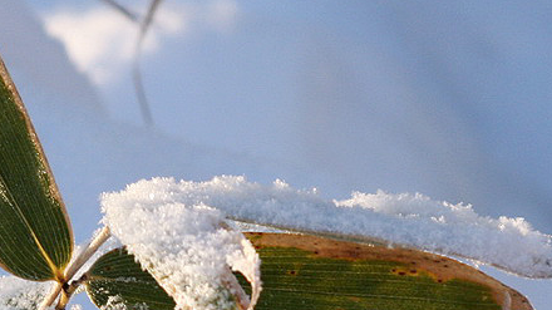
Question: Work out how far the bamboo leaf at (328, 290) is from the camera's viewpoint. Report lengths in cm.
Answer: 47.2 cm.

